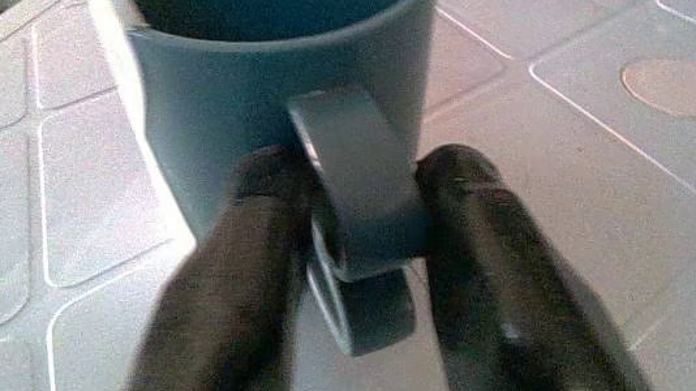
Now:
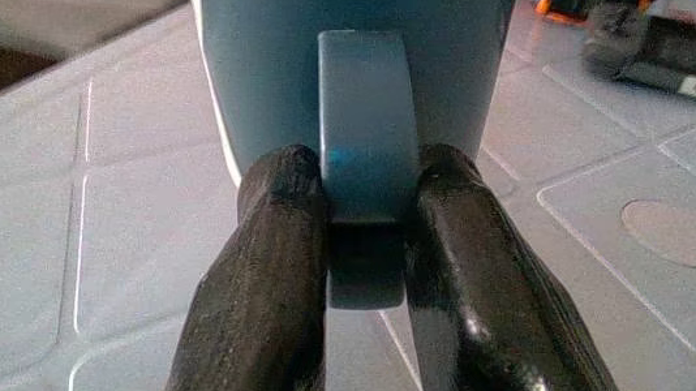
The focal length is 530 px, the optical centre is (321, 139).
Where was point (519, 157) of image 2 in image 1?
[506, 34]
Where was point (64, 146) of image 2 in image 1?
[13, 96]
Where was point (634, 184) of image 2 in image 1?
[632, 44]
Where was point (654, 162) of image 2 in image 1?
[652, 18]
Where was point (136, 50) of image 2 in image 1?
out of view
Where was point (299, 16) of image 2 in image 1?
moved
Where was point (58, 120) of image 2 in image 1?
[3, 71]
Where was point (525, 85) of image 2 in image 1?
out of view
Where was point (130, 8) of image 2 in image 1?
out of view
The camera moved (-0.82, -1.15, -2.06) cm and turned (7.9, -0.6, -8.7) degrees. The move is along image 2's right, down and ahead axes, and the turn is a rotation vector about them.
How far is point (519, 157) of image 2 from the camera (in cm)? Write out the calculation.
In image 1: (506, 34)
Lens distortion: small
Without the rotation = (506, 34) rotated by (-7.9, 0.6, 8.7) degrees = (518, 137)
Parallax in y = 137 - 157 = -20 px
Pixels from centre = 137 - 139 = -2 px
Depth = (focal length * move down - pixels from centre * move ahead) / parallax = (530 * (-1.15) - (-2) * (-2.06)) / (-20) = (-609.5 - 4.12) / (-20) = -613.62 / (-20) = 30.7 cm
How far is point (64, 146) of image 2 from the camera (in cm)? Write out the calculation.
In image 1: (13, 96)
Lens distortion: small
Without the rotation = (13, 96) rotated by (-7.9, 0.6, 8.7) degrees = (27, 124)
Parallax in x = 27 - 64 = -37 px
Pixels from centre = 27 - 321 = -294 px
Depth = (focal length * move right - pixels from centre * move ahead) / parallax = (530 * (-0.82) - (-294) * (-2.06)) / (-37) = (-434.6 - 605.64) / (-37) = -1040.24 / (-37) = 28.1 cm
